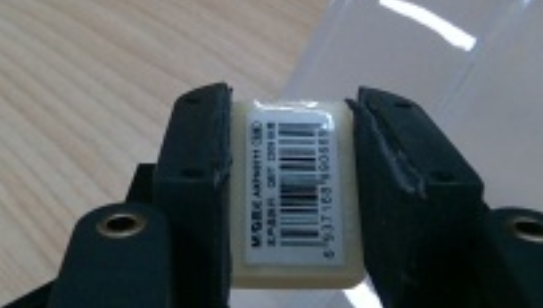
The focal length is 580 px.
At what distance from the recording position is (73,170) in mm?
185

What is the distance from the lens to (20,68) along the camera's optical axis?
21.0 centimetres

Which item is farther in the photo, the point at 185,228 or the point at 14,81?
the point at 14,81

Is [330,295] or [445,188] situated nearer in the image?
[445,188]

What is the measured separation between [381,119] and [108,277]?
50 millimetres

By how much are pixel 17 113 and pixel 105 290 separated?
6.16 inches

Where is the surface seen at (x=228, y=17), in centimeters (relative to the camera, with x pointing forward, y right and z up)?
(22.6, -1.7, 5.4)

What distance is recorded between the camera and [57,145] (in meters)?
0.189

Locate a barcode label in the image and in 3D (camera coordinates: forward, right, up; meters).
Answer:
(292, 194), at (0.096, 0.003, -0.006)

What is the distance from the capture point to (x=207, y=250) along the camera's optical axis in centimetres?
7.8

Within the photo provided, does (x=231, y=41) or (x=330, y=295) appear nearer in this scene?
(x=330, y=295)

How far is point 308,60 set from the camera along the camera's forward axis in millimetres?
213

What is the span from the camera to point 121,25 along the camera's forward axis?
224 millimetres

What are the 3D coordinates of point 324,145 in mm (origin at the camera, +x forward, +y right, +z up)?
(100, 9, 1)

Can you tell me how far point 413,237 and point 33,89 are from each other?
0.548ft

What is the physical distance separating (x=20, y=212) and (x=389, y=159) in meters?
0.131

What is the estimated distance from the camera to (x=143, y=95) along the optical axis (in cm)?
20.3

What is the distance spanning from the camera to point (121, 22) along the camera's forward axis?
0.224 meters
